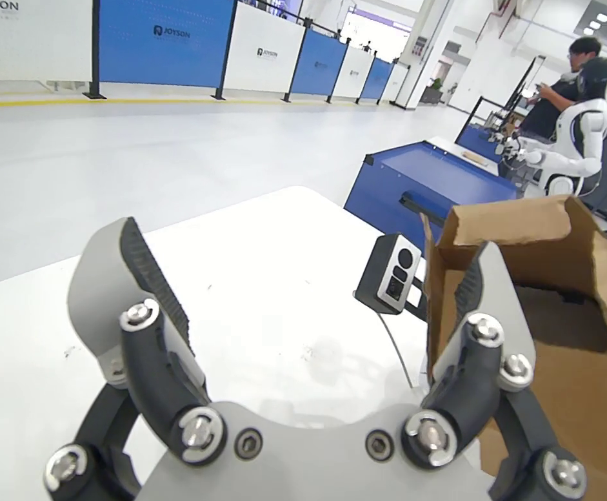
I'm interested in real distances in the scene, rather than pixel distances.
> Any idea how far the spot at pixel (278, 73) is from the spot at pixel (159, 70)? No need to be exact. Say it as you would aloud.
six feet
> Judging by depth only, is the spot at pixel (183, 392) nearer to the viewer than the spot at pixel (276, 83)? Return a boolean.
true
> Work out how far the spot at pixel (58, 391) is from the camera's viewpoint. No need to be exact. Say it as you would aloud.
one foot
> Let me know the depth of the spot at pixel (200, 122). No need to be exact. Say it as you would aloud.
nine feet
